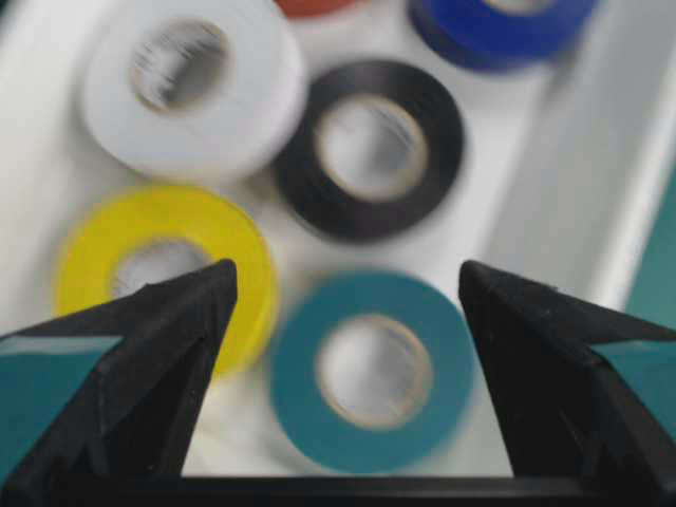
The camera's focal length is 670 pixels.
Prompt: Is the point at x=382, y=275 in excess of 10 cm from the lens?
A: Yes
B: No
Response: A

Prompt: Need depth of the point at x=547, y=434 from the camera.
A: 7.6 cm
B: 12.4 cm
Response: B

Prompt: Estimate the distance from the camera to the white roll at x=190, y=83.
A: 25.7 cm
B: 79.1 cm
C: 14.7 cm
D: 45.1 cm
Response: A

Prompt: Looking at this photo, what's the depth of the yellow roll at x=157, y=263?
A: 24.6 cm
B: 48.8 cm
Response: A

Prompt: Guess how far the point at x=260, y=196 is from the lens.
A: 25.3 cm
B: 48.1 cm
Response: A

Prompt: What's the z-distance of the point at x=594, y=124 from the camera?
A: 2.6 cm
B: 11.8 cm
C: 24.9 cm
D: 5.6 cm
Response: C

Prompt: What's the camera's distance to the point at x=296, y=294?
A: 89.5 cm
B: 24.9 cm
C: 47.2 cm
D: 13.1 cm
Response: B

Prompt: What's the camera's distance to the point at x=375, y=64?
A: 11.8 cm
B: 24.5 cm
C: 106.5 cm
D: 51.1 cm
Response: B

